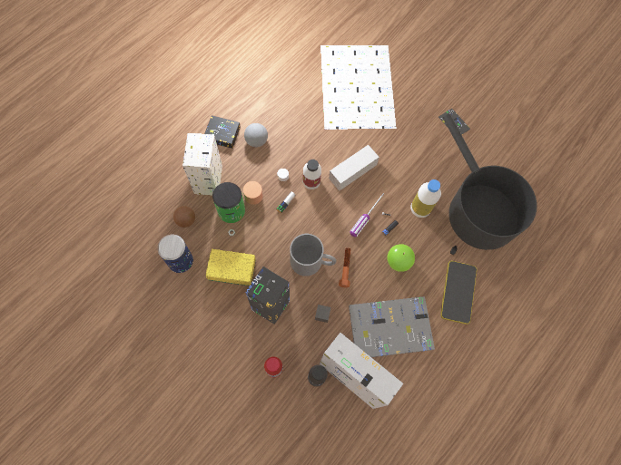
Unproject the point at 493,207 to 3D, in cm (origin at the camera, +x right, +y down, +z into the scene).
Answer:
(50.9, -7.1, 149.1)

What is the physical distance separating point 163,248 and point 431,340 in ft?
2.293

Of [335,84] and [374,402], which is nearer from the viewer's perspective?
[374,402]

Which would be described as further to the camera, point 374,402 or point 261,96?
point 261,96

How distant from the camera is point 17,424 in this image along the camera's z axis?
1268 millimetres

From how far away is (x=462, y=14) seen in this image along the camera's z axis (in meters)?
1.724

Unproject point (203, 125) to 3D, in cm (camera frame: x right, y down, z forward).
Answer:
(-30.8, -30.9, 155.5)

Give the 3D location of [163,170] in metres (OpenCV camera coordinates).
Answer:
(-0.408, -0.172, 1.502)

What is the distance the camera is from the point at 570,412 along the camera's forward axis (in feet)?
4.307

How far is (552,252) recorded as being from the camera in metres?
1.454

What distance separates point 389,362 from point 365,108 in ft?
2.419

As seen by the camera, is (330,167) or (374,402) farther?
(330,167)

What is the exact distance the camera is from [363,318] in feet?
4.474

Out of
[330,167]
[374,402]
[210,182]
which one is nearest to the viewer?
[374,402]

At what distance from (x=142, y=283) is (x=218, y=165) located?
36.6 cm

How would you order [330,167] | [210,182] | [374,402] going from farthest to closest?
1. [330,167]
2. [210,182]
3. [374,402]

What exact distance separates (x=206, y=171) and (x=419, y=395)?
0.764 m

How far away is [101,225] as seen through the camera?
1442 millimetres

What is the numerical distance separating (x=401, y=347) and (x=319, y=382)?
242 millimetres

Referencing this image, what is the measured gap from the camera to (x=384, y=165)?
1529 mm

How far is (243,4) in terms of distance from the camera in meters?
1.709

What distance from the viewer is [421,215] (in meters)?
1.461

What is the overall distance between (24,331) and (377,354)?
876 mm
